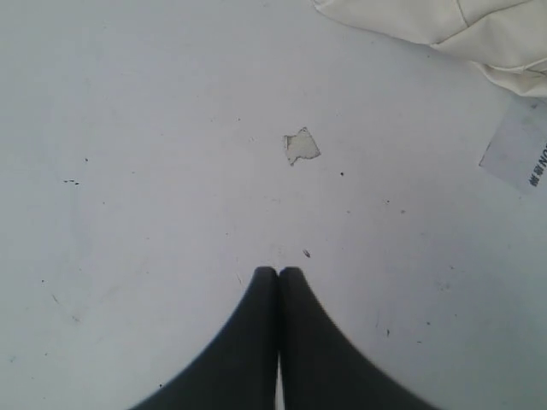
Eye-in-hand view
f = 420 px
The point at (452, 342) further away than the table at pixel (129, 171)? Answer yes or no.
no
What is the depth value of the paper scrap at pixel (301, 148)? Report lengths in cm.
26.0 cm
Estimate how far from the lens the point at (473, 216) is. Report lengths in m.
0.244 m
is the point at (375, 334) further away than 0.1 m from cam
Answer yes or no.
yes
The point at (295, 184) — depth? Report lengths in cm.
25.1 cm
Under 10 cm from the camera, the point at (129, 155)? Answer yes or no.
no
